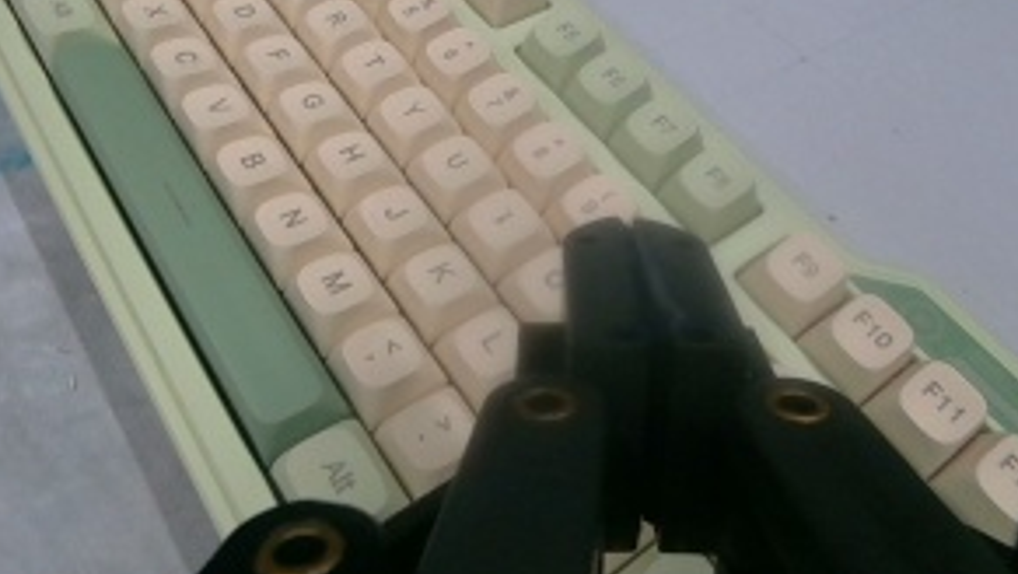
[INFO] required jaw opening for the long green spacebar: 17 mm
[INFO] the long green spacebar camera range: 139 mm
[INFO] front-most of the keyboard, the Ctrl key at pixel (334,467): The Ctrl key
